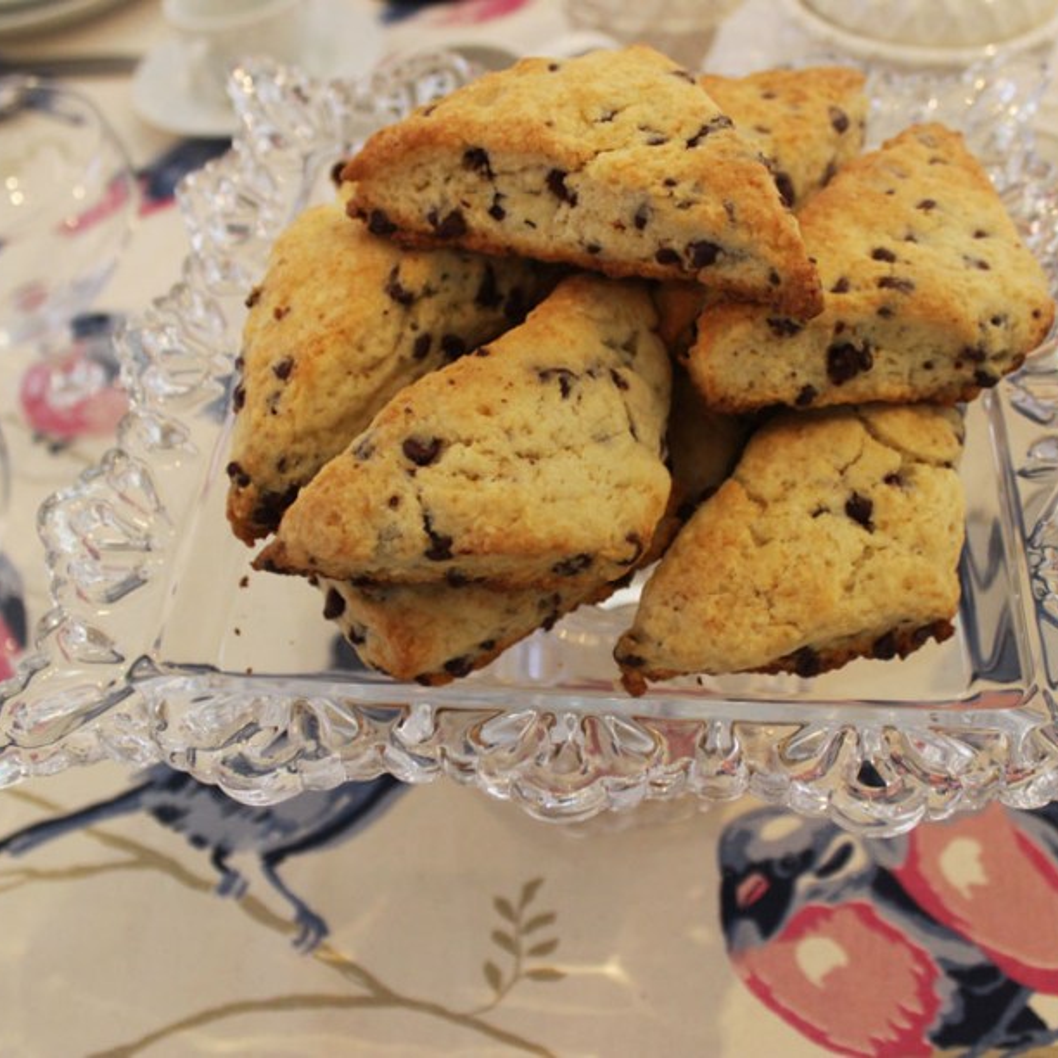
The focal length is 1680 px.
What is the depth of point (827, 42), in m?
0.525
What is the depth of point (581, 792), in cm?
35.3
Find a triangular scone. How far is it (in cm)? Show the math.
Pixel: (588, 178)
Endpoints: (370, 140), (792, 216)
Apparent size = sqrt((792 - 370)^2 + (216 - 140)^2) = 429 px
Real size: about 9.6 cm
Distance = focal length * real size / apparent size = 1680 * 9.6 / 429 = 37.6 cm
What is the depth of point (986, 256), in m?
0.392
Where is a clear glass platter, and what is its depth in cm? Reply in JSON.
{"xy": [555, 697], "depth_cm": 35.9}
